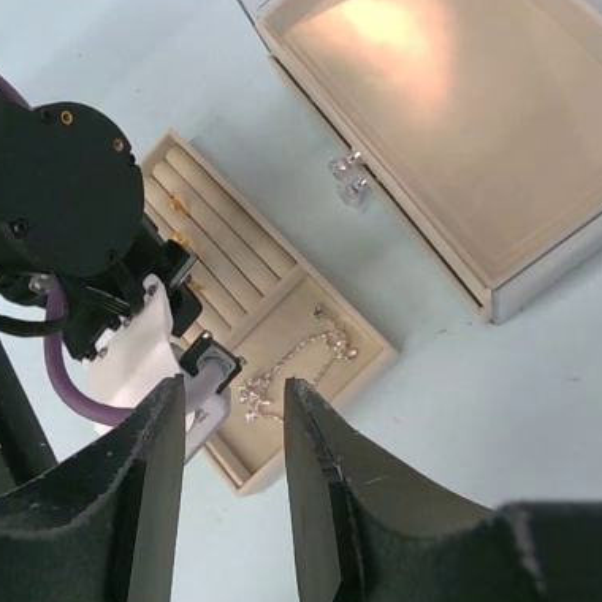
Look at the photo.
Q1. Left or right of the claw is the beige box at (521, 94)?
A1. Right

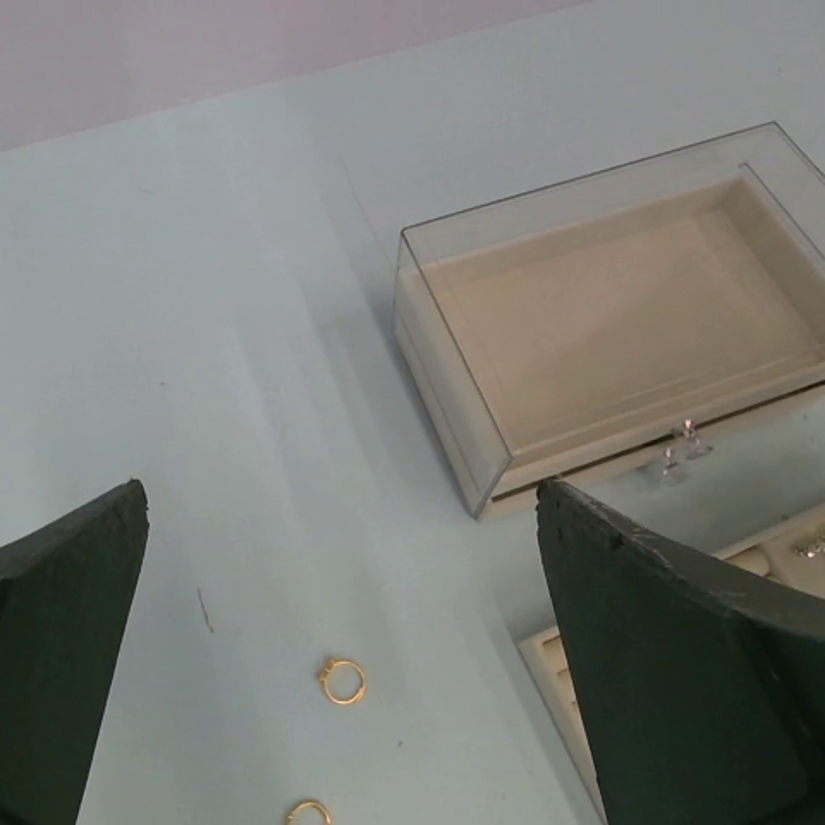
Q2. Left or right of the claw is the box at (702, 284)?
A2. Right

